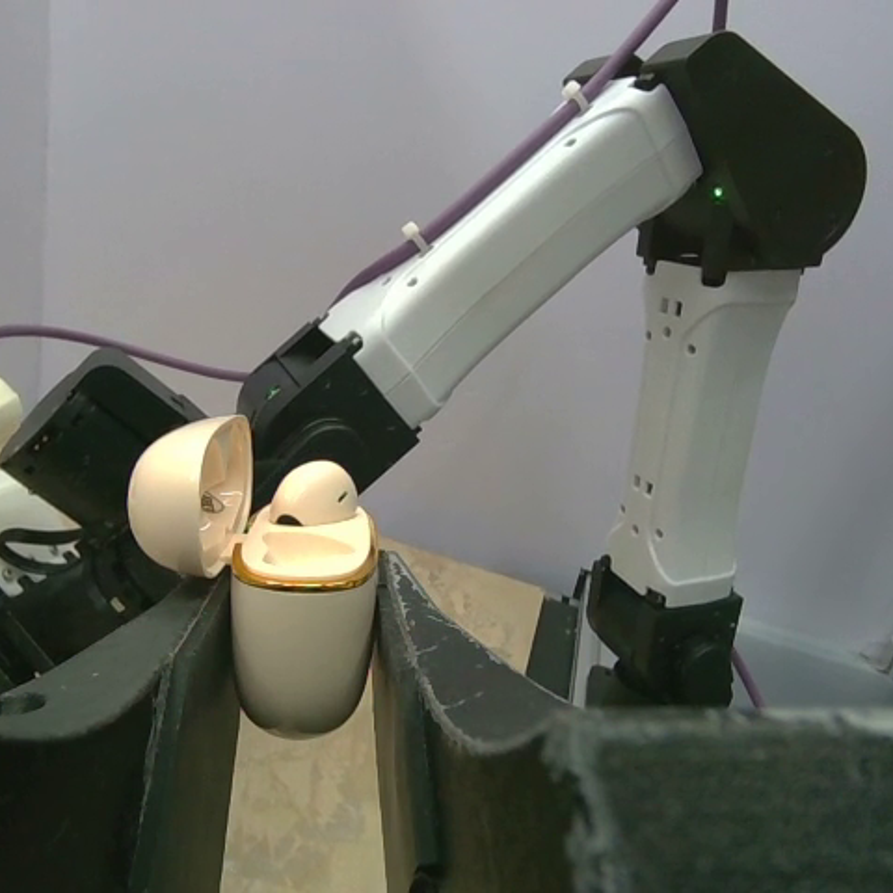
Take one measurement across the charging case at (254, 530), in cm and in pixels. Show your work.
Actual size ≈ 4.9 cm
Endpoints: (187, 425), (360, 697)
Size in pixels = √((360 - 187)² + (697 - 425)²) = 322 px
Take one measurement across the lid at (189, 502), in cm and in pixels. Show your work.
Actual size ≈ 2.3 cm
Endpoints: (189, 425), (189, 573)
Size in pixels = 573 - 425 = 148 px
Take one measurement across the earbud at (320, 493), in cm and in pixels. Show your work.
Actual size ≈ 1.5 cm
Endpoints: (276, 493), (356, 493)
Size in pixels = 356 - 276 = 80 px
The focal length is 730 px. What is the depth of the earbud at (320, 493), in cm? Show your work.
Distance = focal length × actual size / size in pixels = 730 × 1.5 / 80 = 13.7 cm
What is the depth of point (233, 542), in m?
0.12
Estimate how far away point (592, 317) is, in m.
0.71
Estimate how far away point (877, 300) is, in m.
0.62
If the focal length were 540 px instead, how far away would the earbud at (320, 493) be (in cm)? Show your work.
Distance = focal length × actual size / size in pixels = 540 × 1.5 / 80 = 10.1 cm
